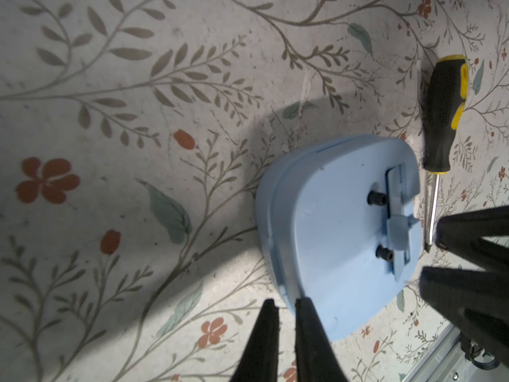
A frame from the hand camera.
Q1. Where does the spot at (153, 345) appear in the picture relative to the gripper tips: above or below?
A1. below

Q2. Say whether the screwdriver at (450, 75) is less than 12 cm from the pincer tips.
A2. no

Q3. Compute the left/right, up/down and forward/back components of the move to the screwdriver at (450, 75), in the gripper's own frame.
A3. right: 11.9 cm, up: 8.1 cm and forward: 11.2 cm

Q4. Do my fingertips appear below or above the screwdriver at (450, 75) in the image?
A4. below

